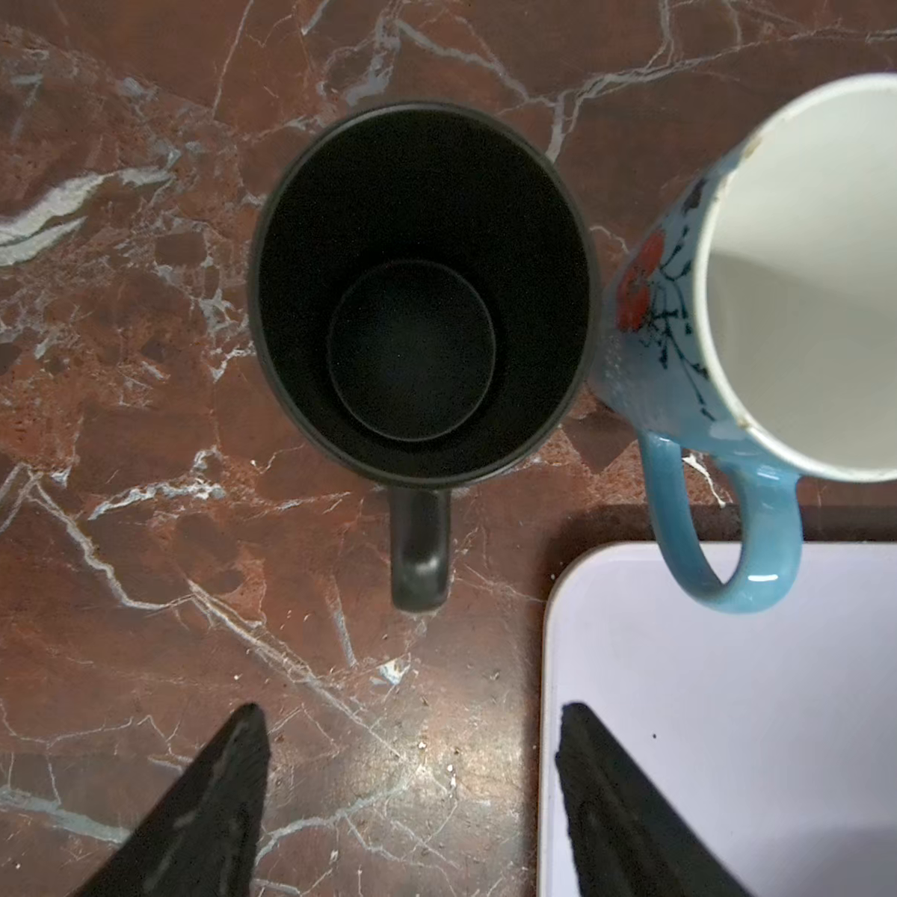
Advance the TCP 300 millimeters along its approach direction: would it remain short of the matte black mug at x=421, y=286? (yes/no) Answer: no
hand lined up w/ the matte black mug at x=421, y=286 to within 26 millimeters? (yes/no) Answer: no
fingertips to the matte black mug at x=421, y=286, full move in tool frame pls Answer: right: 6 millimeters / up: 51 millimeters / forward: 146 millimeters
